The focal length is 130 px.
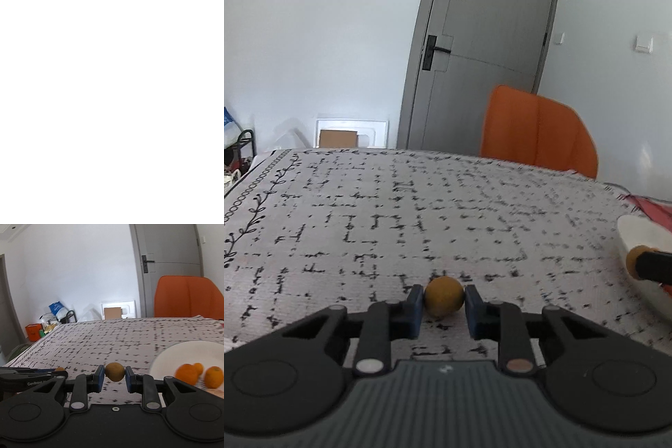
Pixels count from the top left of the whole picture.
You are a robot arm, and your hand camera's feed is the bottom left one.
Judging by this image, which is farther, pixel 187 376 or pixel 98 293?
pixel 98 293

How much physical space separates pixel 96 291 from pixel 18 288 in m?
1.773

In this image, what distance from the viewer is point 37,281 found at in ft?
6.072

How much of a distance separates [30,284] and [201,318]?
2554 millimetres

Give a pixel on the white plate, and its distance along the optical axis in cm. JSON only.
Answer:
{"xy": [198, 351], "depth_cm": 21.7}

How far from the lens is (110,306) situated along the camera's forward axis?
174.6 cm

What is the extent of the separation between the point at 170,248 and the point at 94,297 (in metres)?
1.238

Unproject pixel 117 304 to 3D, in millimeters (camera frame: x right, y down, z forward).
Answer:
(75, -421, 1709)

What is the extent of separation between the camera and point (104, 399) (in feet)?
0.645

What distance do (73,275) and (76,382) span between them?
1.925 metres

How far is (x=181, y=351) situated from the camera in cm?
22.4

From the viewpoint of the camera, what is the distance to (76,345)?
0.376m

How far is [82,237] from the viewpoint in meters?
1.368

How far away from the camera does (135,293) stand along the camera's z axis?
159.3 cm

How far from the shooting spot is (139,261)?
1376mm

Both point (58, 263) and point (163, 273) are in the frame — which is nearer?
point (163, 273)

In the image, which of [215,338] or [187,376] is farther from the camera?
[215,338]

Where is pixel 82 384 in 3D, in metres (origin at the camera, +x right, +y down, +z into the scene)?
(-0.020, 0.032, 0.080)
